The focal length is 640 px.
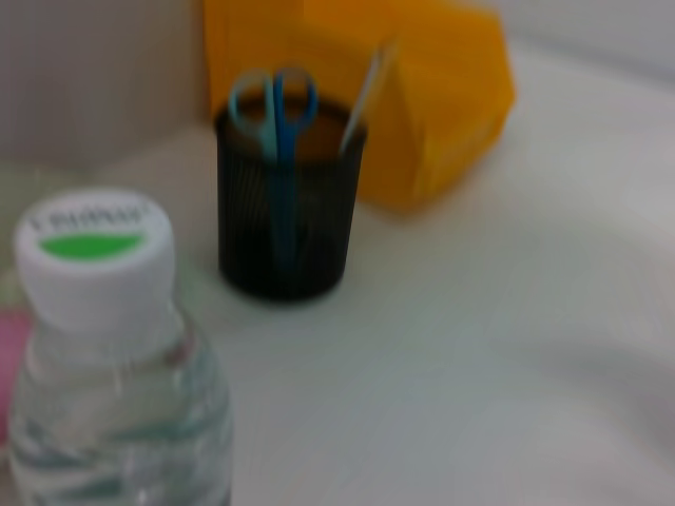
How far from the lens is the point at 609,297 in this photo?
0.45 metres

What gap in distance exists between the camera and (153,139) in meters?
0.51

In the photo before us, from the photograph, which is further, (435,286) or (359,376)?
(435,286)

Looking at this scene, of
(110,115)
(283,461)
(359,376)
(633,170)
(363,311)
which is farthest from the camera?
(633,170)

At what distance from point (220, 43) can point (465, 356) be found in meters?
0.29

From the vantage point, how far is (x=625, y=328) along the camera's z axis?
0.42 metres

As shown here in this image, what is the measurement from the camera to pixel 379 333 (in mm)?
389

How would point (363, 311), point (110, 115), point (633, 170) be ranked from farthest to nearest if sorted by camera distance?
point (633, 170) > point (110, 115) > point (363, 311)

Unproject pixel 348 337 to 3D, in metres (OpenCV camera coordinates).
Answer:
(0.011, 0.049, 0.383)

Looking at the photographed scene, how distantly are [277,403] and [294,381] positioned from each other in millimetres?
19

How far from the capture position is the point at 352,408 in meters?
0.34

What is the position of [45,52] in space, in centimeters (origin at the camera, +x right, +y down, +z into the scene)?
(-17.5, -12.6, 40.0)

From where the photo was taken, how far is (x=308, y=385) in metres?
0.35

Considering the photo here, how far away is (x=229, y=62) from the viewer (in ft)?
1.54

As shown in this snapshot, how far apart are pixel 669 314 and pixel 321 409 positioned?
0.845 feet

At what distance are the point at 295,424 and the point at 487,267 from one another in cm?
20.5

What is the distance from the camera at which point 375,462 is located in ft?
1.01

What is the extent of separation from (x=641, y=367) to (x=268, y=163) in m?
0.25

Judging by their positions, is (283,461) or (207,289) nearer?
(283,461)

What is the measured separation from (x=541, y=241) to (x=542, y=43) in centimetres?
38.6

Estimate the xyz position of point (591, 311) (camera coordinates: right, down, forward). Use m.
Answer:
(0.173, 0.037, 0.431)

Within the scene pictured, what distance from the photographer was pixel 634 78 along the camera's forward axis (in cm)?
74.8

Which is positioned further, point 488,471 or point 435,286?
point 435,286
